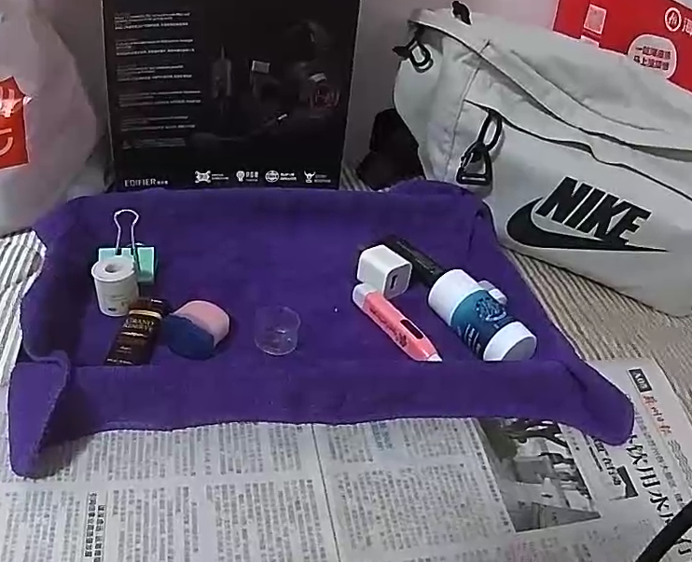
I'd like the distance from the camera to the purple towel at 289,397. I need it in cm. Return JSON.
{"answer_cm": 30.1}

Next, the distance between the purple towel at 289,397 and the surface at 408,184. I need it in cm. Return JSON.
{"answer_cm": 26.7}

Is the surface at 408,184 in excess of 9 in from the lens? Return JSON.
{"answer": true}

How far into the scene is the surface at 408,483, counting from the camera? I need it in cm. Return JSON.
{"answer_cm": 29.1}

